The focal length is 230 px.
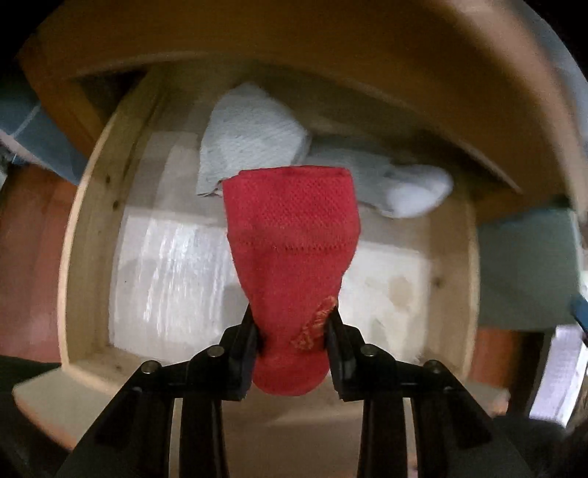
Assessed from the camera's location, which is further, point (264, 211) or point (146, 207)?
point (146, 207)

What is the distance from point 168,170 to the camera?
18.3cm

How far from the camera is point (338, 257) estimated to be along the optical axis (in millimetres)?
91

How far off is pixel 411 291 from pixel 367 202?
0.361 feet

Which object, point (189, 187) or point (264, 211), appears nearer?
point (264, 211)

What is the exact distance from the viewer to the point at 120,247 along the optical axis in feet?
0.532

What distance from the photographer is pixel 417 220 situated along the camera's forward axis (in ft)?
0.791

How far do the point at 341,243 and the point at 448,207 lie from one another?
0.228 m

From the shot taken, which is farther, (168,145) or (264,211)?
(168,145)

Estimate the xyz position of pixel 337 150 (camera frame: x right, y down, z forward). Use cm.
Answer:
(4.8, -10.5, 22.2)

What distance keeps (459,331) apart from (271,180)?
0.832 ft

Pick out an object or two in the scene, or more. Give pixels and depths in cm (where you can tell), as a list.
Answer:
- open drawer [86, 235]
- red sock [292, 257]: 8.7 cm

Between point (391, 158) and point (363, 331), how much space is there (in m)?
0.196

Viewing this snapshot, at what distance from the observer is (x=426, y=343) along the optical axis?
225 mm

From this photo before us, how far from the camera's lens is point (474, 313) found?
17.9cm

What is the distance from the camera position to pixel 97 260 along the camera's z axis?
0.133 metres

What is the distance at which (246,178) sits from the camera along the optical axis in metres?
0.082

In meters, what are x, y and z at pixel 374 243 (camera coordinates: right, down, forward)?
(0.084, -0.007, 0.222)
